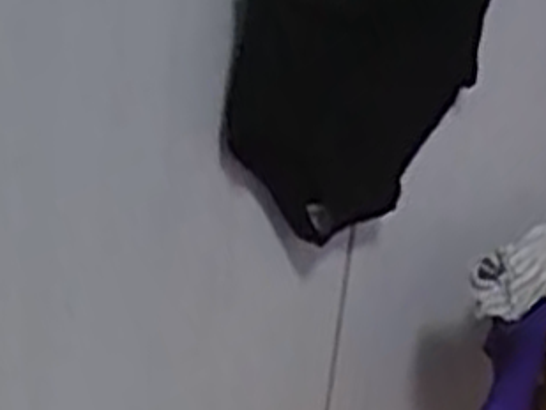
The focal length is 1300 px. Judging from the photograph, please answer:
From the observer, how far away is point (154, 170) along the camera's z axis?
0.980 m

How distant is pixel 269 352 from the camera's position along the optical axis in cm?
130.3

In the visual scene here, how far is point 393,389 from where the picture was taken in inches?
53.38

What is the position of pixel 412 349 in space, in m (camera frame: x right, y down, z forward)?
(0.143, 0.148, 1.328)

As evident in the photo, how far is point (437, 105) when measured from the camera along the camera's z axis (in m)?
1.145

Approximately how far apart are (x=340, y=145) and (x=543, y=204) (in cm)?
37.6

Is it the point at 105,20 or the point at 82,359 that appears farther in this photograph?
the point at 82,359

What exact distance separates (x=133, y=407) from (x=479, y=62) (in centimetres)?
43.7

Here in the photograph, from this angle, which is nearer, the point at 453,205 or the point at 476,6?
the point at 476,6

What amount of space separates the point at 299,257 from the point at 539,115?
318 mm

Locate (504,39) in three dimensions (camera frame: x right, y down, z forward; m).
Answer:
(0.208, -0.149, 1.166)

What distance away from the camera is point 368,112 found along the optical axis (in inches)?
42.42

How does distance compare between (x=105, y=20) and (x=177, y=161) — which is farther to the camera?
(x=177, y=161)

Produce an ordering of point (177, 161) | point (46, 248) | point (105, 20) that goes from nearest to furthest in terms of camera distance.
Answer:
point (105, 20), point (46, 248), point (177, 161)

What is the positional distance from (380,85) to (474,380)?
504mm

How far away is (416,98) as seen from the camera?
1.122 m

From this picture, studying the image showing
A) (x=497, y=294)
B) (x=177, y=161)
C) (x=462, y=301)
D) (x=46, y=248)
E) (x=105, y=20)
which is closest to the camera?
(x=105, y=20)

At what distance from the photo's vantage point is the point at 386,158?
1.136 meters

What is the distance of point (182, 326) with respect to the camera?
1165mm

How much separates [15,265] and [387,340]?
19.48 inches

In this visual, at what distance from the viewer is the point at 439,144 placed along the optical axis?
1.180m

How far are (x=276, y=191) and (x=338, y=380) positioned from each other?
303mm

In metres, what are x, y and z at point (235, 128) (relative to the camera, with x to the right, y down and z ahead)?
(-0.027, -0.057, 0.988)
